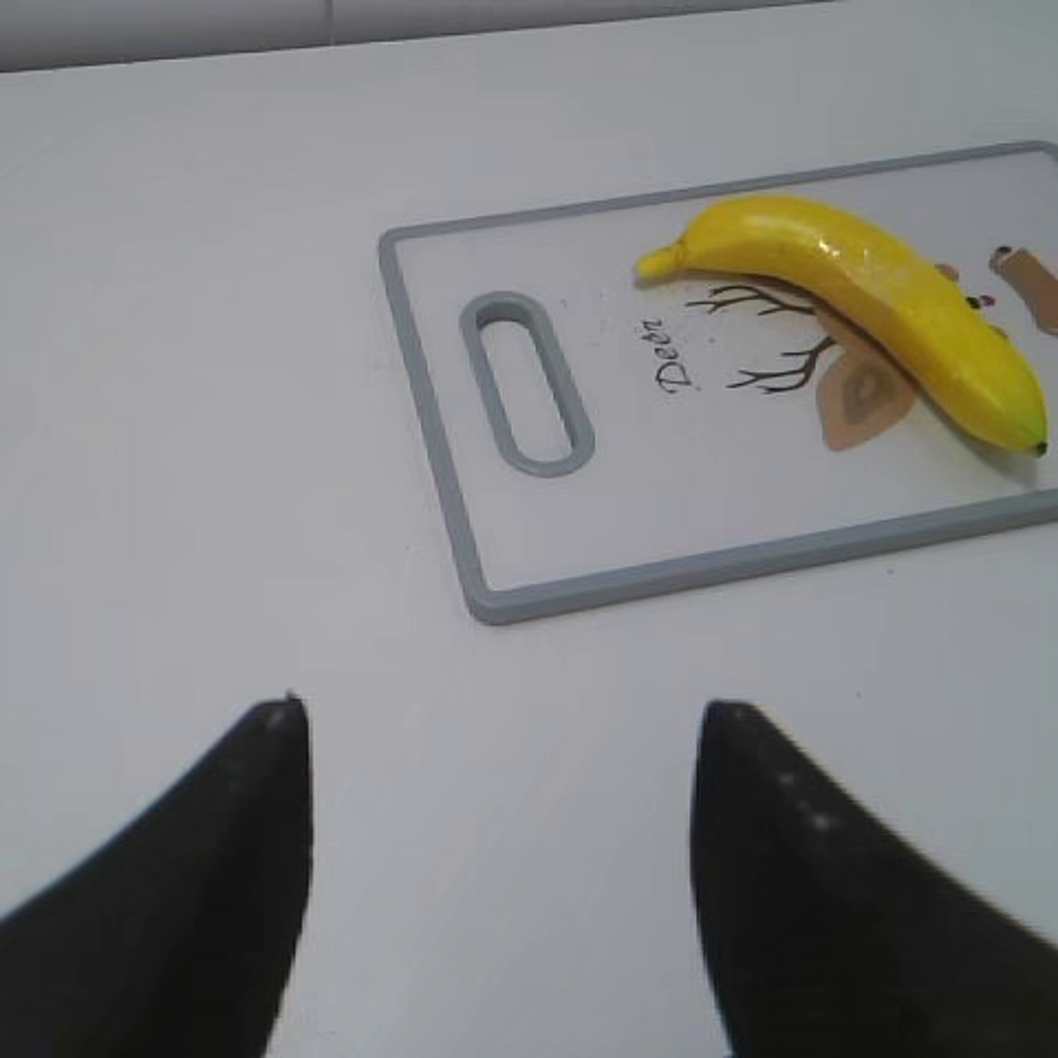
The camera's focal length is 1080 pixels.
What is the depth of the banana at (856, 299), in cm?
45.7
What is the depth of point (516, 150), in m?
0.58
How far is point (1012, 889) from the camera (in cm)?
33.5
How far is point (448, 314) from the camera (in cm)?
49.1
